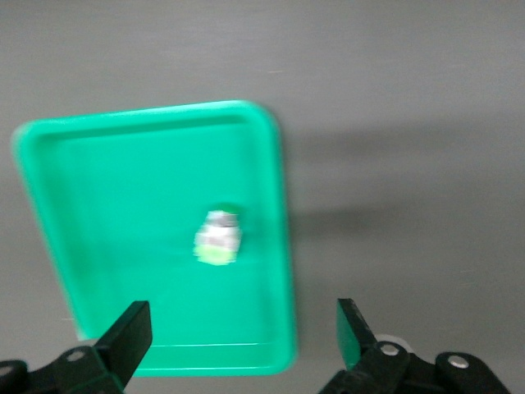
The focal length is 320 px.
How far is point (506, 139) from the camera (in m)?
0.31
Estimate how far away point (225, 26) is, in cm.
29.0
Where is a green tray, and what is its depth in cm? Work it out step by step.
Location: (125, 185)
Endpoints: (52, 255), (286, 234)
Size in the image = √((286 − 52)² + (255 − 234)²) = 235 px
True size ≈ 26.6 cm
Distance = focal length × true size / size in the image = 320 × 26.6 / 235 = 36.2 cm
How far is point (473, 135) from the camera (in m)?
0.31
